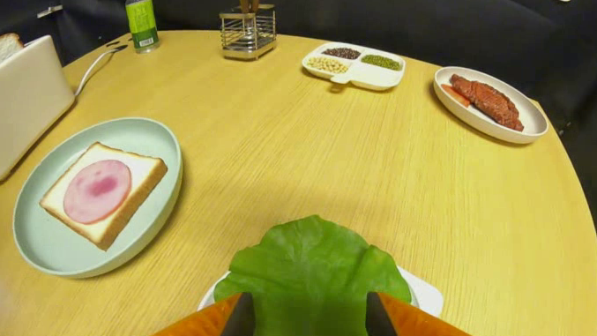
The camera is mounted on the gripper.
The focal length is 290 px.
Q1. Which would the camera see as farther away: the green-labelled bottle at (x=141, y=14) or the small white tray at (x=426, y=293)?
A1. The green-labelled bottle.

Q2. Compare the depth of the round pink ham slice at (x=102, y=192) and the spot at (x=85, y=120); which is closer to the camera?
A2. The round pink ham slice at (x=102, y=192).

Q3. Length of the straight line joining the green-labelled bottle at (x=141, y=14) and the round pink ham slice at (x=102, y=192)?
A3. About 51.6 cm.

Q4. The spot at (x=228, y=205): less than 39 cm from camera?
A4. Yes.

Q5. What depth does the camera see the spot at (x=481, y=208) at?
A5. About 23.9 cm.

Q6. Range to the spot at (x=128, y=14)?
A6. About 47.0 cm.

